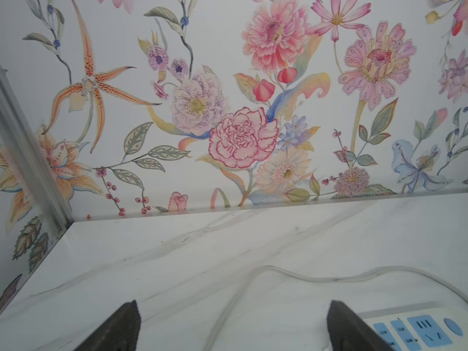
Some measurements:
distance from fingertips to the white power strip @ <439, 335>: 12.9 in
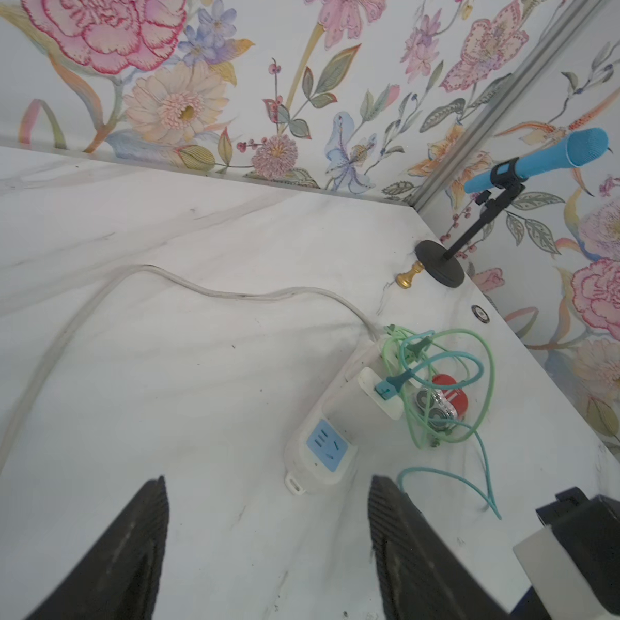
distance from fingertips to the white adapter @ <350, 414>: 9.2 in
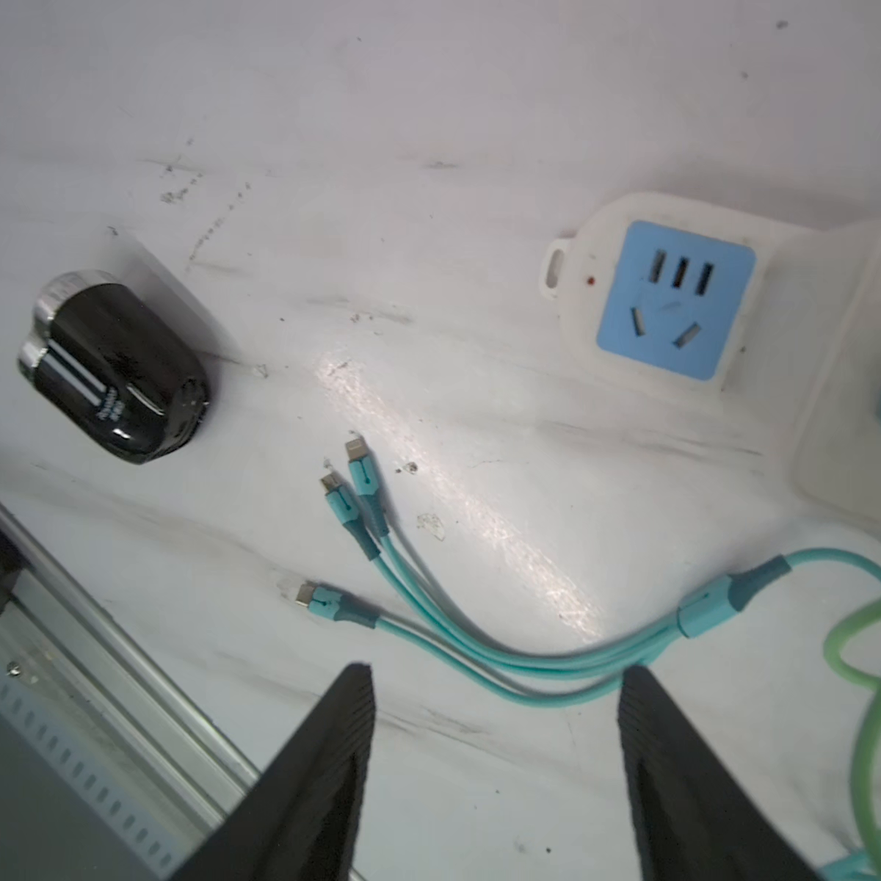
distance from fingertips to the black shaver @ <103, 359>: 7.4 in
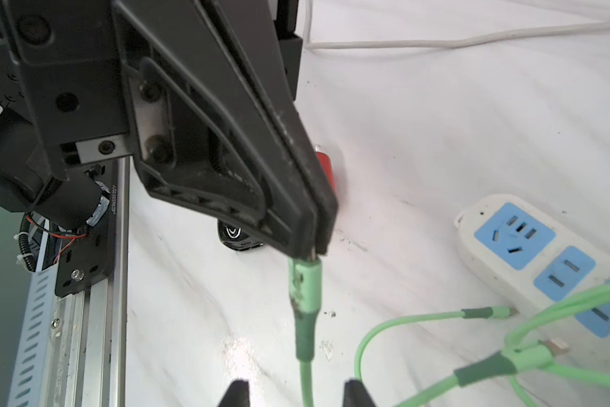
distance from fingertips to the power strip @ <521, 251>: 7.5 in
